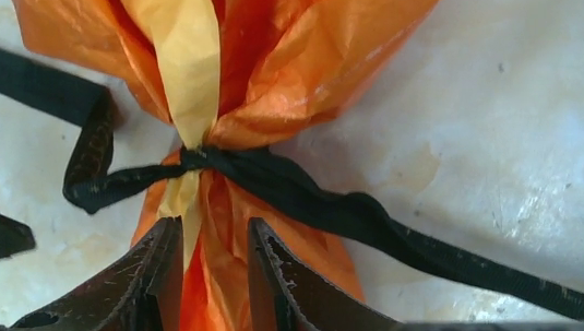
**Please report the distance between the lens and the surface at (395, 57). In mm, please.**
189 millimetres.

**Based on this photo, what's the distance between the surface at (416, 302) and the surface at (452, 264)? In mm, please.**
22 millimetres.

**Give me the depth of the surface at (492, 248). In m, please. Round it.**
0.19 metres.

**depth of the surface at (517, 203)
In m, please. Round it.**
0.19 metres.

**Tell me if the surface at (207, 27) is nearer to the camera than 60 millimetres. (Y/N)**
N.

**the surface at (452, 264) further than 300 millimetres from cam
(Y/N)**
N.

